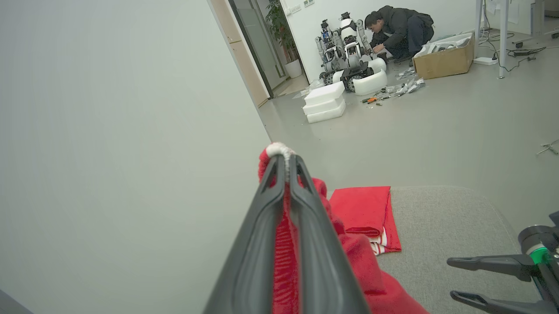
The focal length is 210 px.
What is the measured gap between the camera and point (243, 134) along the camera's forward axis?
0.97 metres

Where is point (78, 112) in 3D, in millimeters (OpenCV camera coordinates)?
(-460, -85, 474)

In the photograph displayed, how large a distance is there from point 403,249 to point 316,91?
2.07 m

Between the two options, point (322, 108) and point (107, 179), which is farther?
point (322, 108)

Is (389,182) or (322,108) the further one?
(322,108)

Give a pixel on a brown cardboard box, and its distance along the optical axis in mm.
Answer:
(443, 59), 2087 mm

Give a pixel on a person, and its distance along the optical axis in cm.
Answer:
(397, 26), 254.3 cm

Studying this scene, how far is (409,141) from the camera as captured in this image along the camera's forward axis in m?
1.47

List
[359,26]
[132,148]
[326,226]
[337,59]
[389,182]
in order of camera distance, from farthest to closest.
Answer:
1. [337,59]
2. [359,26]
3. [389,182]
4. [132,148]
5. [326,226]

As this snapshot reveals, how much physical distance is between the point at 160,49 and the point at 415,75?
8.733ft

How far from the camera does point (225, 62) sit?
0.92 metres

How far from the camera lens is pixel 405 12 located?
2479mm

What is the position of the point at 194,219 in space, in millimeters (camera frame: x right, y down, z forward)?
(-276, 229, 698)

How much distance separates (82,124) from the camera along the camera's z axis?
0.48 metres

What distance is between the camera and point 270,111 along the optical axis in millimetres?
3335

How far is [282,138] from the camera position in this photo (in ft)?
7.50

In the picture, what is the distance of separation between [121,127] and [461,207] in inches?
33.44

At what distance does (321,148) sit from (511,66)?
6.261 ft

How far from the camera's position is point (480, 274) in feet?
1.12
